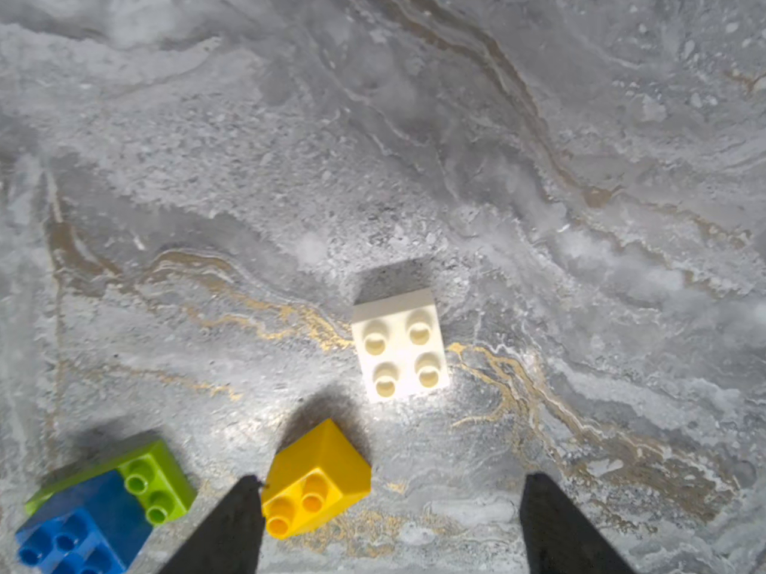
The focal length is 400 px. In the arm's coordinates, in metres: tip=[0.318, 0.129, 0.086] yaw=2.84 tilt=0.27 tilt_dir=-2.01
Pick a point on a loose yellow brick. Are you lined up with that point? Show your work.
Loose yellow brick: at (316, 482)
Spot straight below the gripper: (394, 388)
Offset right in the image ≈ -0.028 m
Offset up in the image ≈ -0.034 m
Image right, in the arm's axes = (cos(yaw), sin(yaw)) = (cos(2.84), sin(2.84)) = (-0.955, 0.297)
Image up, in the arm's axes = (-sin(yaw), cos(yaw)) = (-0.297, -0.955)
Move = offset right × image right + offset up × image up = -0.028 × (-0.955, 0.297) + (-0.034) × (-0.297, -0.955) = (0.037, 0.024) m
New position = tip + move = (0.318, 0.129) + (0.037, 0.024) = (0.355, 0.153) m
Length of the move = √(0.037² + 0.024²) = 0.044 m
Lined up (within 0.02 m)? 0.044 ≥ 0.02, so no
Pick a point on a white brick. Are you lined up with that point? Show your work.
White brick: at (400, 344)
Spot straight below the gripper: (394, 388)
Offset right in the image ≈ 0.003 m
Offset up in the image ≈ 0.014 m
Image right, in the arm's axes = (cos(yaw), sin(yaw)) = (cos(2.84), sin(2.84)) = (-0.955, 0.297)
Image up, in the arm's axes = (-sin(yaw), cos(yaw)) = (-0.297, -0.955)
Move = offset right × image right + offset up × image up = 0.003 × (-0.955, 0.297) + 0.014 × (-0.297, -0.955) = (-0.007, -0.012) m
New position = tip + move = (0.318, 0.129) + (-0.007, -0.012) = (0.311, 0.117) m
Length of the move = √((-0.007)² + (-0.012)²) = 0.014 m
Lined up (within 0.02 m)? 0.014 < 0.02, so yes
